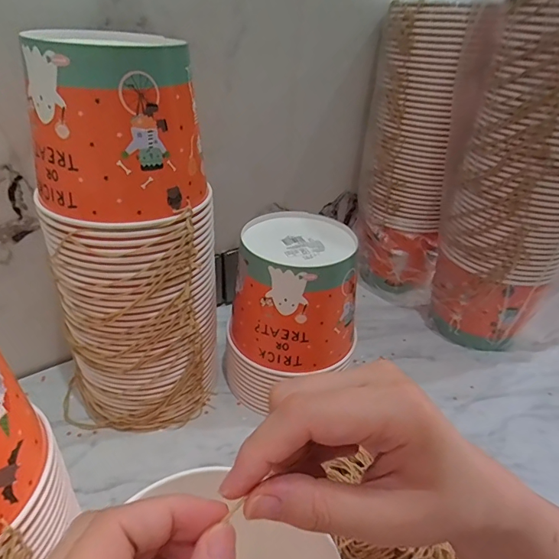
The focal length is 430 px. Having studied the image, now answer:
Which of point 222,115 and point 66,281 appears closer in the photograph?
point 66,281

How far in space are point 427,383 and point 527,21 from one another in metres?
0.440

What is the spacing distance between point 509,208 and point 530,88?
13.4 centimetres

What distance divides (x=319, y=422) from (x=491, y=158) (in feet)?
1.563

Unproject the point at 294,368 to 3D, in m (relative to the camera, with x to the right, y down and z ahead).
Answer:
(0.017, 0.100, 0.482)

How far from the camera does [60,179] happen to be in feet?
1.162

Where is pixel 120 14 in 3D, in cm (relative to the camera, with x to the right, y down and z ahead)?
(-16.2, -27.0, 43.8)

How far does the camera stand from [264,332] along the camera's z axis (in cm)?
47.0

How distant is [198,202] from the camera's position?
1.327 ft

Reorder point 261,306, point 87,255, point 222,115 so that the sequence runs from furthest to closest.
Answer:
point 222,115 > point 261,306 > point 87,255

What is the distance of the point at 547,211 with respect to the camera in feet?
1.693

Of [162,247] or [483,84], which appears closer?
[162,247]

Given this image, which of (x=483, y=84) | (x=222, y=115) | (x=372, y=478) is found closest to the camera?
(x=372, y=478)

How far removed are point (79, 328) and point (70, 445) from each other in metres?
0.144

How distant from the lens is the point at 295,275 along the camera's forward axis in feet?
1.411

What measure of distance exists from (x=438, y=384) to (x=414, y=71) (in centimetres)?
42.7

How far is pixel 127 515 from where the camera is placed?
150 mm

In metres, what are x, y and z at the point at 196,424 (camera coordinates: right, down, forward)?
(-0.099, 0.171, 0.508)

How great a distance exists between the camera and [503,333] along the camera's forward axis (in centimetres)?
62.4

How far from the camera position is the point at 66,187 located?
355 millimetres

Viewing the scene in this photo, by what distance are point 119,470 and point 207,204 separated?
11.61 inches

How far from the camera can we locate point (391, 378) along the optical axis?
0.613 ft

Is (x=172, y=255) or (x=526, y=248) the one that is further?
(x=526, y=248)
